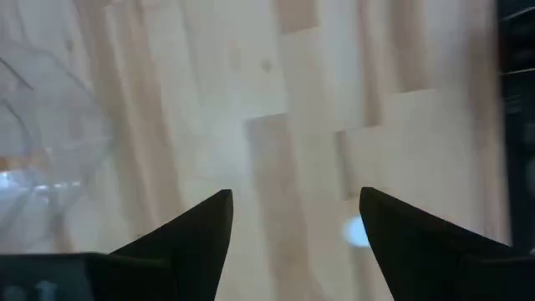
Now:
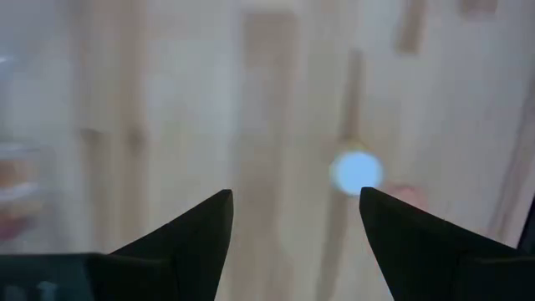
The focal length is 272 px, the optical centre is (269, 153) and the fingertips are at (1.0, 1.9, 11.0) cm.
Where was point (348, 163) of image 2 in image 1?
[355, 226]
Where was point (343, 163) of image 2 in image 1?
[352, 224]
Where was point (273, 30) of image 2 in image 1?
[272, 128]
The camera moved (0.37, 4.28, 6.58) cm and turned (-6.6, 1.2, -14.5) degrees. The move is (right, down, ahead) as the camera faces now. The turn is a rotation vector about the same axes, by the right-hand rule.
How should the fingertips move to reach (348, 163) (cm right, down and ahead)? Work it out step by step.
Same point in image 1: (355, 226)
Lens distortion: small
With the camera's turn undone = (355, 226) rotated by (6.6, -1.2, 14.5) degrees = (330, 211)
Disparity in y = 211 - 163 = 48 px
Pixels from centre = 211 - 153 = 58 px
Depth = (focal length × move down - pixels from centre × move ahead) / disparity = (272 × 4.28 - 58 × 6.58) / 48 = (1164.16 - 381.64) / 48 = 782.52 / 48 = 16.3 cm
Right of the camera = (x - centre x) × depth / focal length = (348 - 269) × 16.3 / 272 = 4.7 cm
Down from the camera = (y - centre y) × depth / focal length = (163 - 153) × 16.3 / 272 = 0.6 cm
From the fingertips = (right, down, depth) - fingertips = (4.7, 0.6, 16.3) - (1.0, 1.9, 11.0) = (3.7, -1.3, 5.3) cm
Would the fingertips close on that exact spot? no
